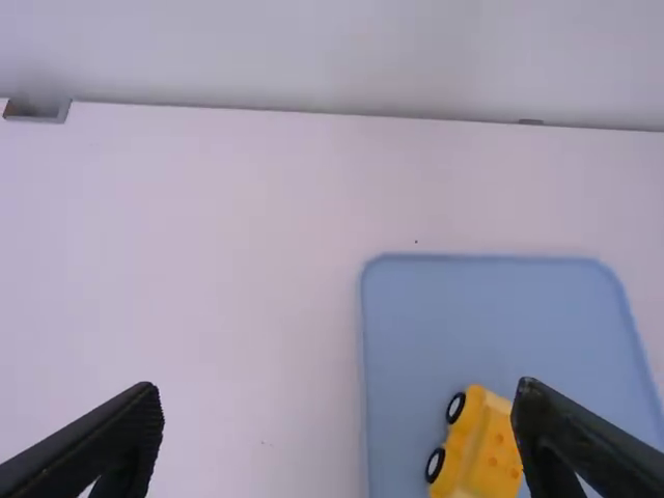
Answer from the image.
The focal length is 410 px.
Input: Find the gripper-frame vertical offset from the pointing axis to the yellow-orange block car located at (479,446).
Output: The gripper should go 0.183 meters down.
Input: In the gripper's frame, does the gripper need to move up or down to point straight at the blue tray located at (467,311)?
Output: It's down in the gripper's frame.
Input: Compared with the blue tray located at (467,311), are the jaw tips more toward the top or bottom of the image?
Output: The jaw tips are closer to the bottom edge than the blue tray located at (467,311).
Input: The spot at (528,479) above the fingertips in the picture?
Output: No.
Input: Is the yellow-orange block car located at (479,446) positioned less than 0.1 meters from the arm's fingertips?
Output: No
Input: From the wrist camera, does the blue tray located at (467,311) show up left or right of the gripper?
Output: Right.
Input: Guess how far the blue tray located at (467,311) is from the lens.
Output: About 0.393 meters from the camera.
